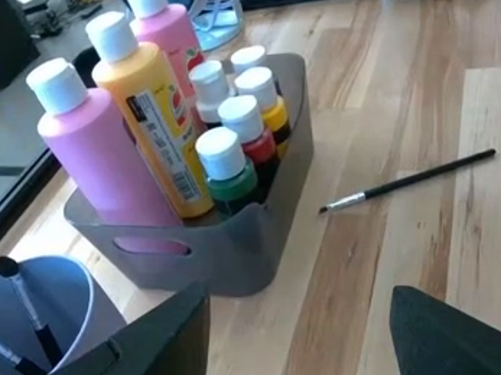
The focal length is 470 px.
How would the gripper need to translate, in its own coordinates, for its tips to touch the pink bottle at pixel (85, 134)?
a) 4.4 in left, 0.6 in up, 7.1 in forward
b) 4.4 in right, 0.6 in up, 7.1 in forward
a)
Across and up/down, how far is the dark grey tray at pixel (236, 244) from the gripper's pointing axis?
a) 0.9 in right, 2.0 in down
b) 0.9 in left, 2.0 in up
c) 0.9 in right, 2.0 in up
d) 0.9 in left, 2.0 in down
d)
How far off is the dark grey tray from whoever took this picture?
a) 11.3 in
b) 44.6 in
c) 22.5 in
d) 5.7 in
a)
